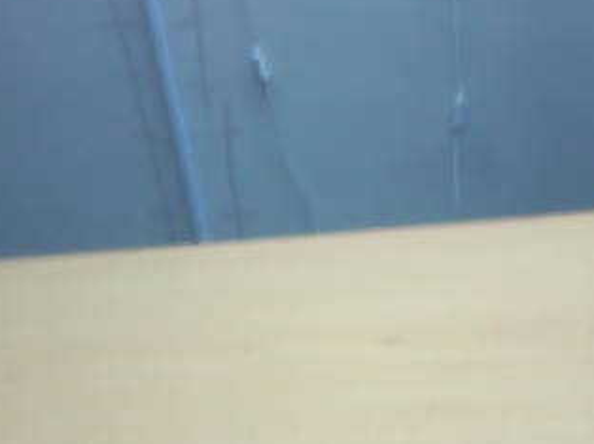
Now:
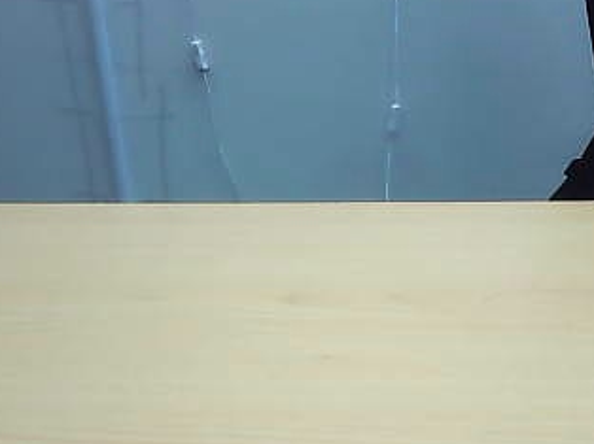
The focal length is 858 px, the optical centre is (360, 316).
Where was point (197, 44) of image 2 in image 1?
[258, 57]
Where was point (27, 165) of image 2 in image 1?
[102, 189]
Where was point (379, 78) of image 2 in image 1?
[441, 73]
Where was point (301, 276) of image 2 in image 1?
[395, 313]
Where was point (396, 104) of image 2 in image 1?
[460, 98]
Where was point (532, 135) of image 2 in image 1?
out of view
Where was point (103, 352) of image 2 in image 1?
[209, 411]
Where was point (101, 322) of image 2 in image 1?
[203, 378]
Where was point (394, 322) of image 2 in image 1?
[497, 359]
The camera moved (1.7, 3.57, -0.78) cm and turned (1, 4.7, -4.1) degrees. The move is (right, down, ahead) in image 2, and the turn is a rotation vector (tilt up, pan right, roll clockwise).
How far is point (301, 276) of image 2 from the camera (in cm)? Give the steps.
In image 1: (395, 313)
Lens distortion: small
With the camera's turn undone = (395, 313) rotated by (-1, -4.7, 4.1) degrees = (324, 328)
Parallax in y = 328 - 276 = 52 px
Pixels from centre = 328 - 316 = 12 px
Depth = (focal length * move down - pixels from centre * move ahead) / parallax = (858 * 3.57 - 12 * (-0.78)) / 52 = (3063.06 - (-9.36)) / 52 = 3072.42 / 52 = 59.1 cm
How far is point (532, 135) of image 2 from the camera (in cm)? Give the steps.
In image 1: out of view, so can't triangulate
Depth by eye: about 194.8 cm
